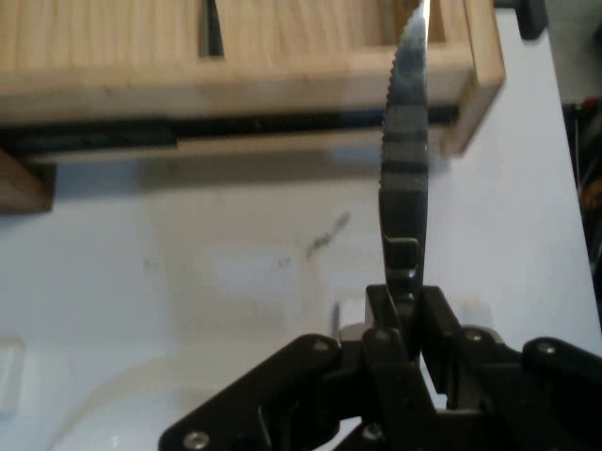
In camera coordinates, pixel [319, 139] has a depth of 15.6 inches.
Ranking pixel [489, 355] and pixel [81, 144] by depth, the farther comes out as pixel [81, 144].
In camera coordinates, pixel [582, 153] has a depth of 31.6 inches.
Pixel [534, 280] has a depth from the camera of 15.1 inches.
Relative to the camera, pixel [251, 166] sits at a depth of 16.3 inches.
Relative to the camera, pixel [158, 87] sits at a depth of 13.4 inches.
